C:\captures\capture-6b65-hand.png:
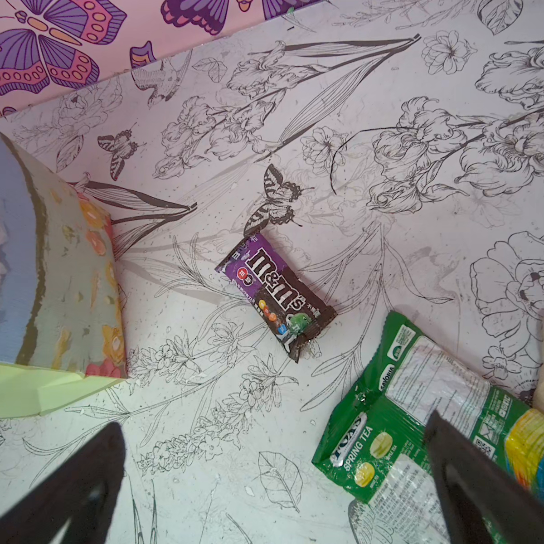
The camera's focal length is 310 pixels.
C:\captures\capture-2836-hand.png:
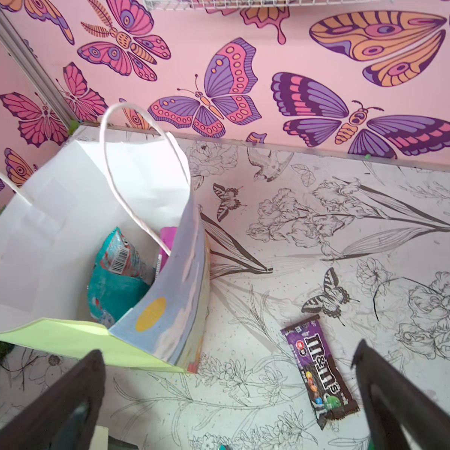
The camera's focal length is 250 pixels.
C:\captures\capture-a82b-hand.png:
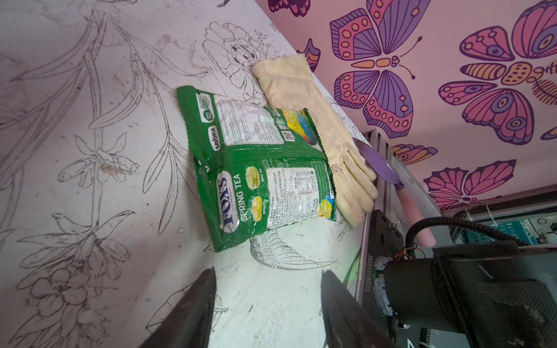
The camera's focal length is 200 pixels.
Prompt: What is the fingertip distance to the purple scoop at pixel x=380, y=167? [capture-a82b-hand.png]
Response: 30.2 centimetres

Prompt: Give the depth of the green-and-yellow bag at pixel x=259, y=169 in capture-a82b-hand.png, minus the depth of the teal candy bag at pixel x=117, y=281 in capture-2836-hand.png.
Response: -18.8 centimetres

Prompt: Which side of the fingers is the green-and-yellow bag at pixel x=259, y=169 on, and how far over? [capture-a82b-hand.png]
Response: left 0.8 centimetres

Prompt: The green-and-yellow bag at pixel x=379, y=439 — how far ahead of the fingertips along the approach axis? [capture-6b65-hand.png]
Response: 8.6 centimetres

